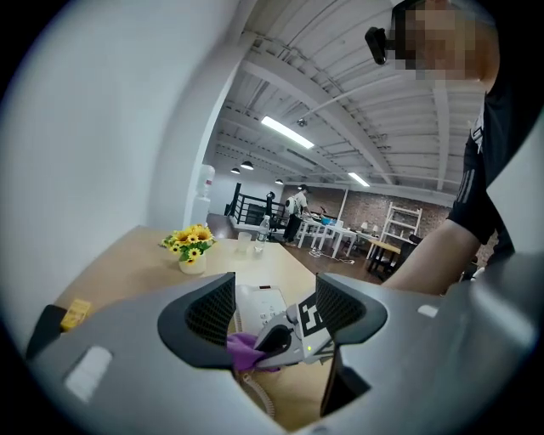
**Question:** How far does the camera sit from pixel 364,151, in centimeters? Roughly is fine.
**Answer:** It's roughly 235 centimeters from the lens.

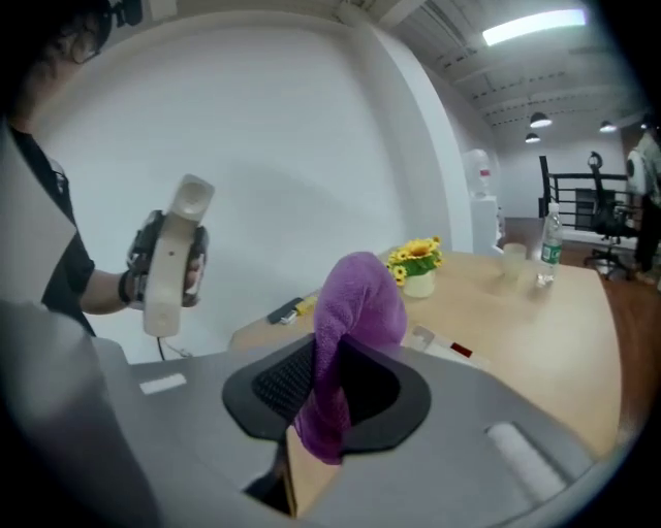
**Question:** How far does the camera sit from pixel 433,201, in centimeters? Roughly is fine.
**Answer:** It's roughly 90 centimeters from the lens.

